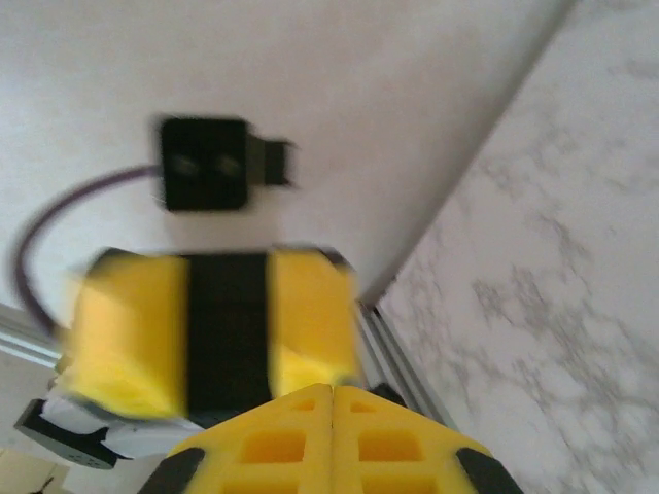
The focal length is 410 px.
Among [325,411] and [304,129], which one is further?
[304,129]

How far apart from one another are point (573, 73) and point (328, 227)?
0.379 metres

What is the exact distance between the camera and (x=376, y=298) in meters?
0.708

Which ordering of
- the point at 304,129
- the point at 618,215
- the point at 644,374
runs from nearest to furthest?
the point at 644,374, the point at 618,215, the point at 304,129

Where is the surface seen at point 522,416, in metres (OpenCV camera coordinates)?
(0.154, 0.132, 0.320)

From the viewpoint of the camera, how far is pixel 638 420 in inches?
9.80

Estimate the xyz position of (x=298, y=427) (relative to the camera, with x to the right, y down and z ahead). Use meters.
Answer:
(-0.005, 0.031, 0.071)

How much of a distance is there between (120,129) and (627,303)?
0.601m

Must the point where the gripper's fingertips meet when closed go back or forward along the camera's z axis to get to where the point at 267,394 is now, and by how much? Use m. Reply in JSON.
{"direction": "forward", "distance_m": 0.071}

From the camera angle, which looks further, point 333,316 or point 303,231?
point 303,231

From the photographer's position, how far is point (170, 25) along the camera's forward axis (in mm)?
521

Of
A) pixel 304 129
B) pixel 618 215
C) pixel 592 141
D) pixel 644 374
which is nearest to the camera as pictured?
pixel 644 374

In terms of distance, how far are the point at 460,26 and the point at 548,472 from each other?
0.575m

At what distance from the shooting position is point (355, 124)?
606 mm

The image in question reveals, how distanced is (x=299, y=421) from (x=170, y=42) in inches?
22.94

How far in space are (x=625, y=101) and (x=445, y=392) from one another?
32.9 centimetres

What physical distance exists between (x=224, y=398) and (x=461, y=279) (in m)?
0.369

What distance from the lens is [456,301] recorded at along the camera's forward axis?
1.515 ft

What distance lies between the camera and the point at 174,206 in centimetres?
18.0

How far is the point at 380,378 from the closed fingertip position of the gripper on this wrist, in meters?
0.456

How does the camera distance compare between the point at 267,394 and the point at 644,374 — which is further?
the point at 644,374

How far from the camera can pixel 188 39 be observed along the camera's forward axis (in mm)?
530

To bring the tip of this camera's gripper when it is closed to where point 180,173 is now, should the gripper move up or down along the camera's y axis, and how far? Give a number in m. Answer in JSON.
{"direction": "up", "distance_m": 0.070}

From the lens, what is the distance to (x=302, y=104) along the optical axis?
58.3cm

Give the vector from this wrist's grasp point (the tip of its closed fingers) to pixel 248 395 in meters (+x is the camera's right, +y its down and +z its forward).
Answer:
(-0.033, 0.023, 0.070)

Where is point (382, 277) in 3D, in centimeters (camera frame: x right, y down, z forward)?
(9.1, 4.6, 69.7)

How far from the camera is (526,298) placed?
0.372m
